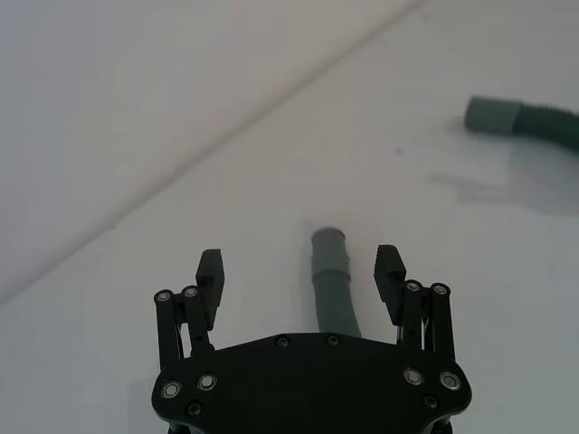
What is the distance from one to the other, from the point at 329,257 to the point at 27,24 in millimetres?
295

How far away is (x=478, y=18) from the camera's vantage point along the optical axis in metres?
0.50

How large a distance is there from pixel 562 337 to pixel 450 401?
0.573 ft

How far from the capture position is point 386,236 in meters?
0.28

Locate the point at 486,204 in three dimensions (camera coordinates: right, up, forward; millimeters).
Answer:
(157, 11, 281)

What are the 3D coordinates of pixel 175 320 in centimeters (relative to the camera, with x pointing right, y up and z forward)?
(-4.1, -3.7, 12.8)

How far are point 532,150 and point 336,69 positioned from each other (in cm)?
24.8

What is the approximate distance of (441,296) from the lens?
0.437 feet

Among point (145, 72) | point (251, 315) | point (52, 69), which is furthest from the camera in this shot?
point (145, 72)

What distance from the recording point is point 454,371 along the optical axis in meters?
0.10

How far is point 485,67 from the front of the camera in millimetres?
408

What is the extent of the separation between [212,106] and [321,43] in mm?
186

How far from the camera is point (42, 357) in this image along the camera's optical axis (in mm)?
260

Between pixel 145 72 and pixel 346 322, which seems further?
pixel 145 72

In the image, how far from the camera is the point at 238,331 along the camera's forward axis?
24.4 cm

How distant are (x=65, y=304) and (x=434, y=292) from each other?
285mm

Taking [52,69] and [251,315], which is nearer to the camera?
[251,315]

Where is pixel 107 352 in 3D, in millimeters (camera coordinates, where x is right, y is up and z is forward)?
(-129, -95, 251)

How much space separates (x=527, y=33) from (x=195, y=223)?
0.46 meters

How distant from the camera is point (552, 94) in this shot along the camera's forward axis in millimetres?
346

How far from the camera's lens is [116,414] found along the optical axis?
0.729ft

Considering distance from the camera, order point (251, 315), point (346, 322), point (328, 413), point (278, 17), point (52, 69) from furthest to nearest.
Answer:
1. point (278, 17)
2. point (52, 69)
3. point (251, 315)
4. point (346, 322)
5. point (328, 413)

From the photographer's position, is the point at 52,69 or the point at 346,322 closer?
the point at 346,322
